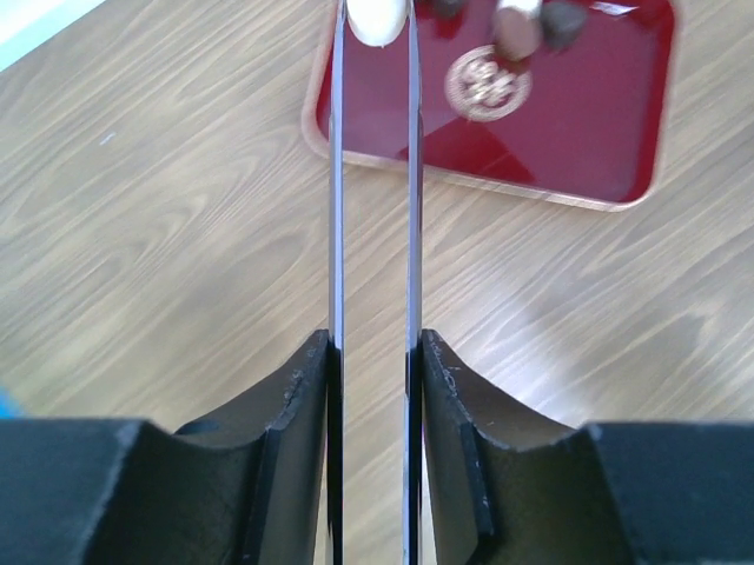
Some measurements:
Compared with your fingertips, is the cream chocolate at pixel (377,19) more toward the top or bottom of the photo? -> top
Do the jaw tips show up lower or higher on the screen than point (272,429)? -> higher
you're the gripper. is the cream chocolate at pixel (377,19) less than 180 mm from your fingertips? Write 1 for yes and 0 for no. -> 1
